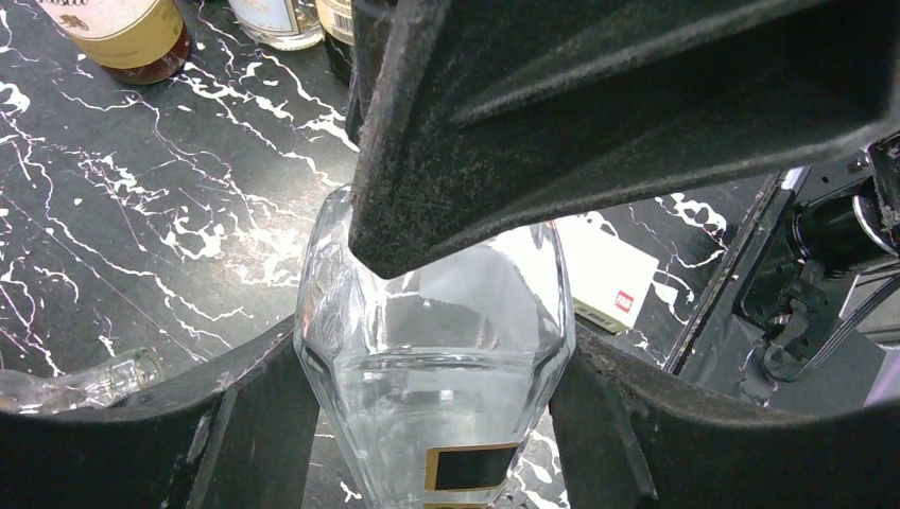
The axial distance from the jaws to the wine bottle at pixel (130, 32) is 0.236 m.
